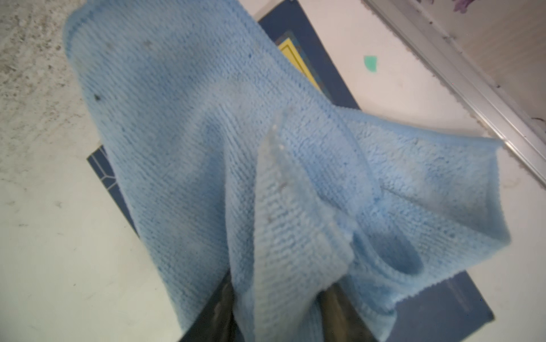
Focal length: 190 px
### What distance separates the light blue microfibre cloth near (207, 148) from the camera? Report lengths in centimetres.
About 8.5 centimetres

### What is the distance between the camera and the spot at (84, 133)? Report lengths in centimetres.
About 9.8 centimetres

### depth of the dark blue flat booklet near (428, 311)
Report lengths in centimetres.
About 10.0 centimetres

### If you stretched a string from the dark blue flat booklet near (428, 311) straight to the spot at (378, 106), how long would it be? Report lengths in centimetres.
About 10.3 centimetres

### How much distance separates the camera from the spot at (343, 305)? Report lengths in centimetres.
About 7.0 centimetres

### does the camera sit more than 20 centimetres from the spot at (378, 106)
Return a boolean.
False

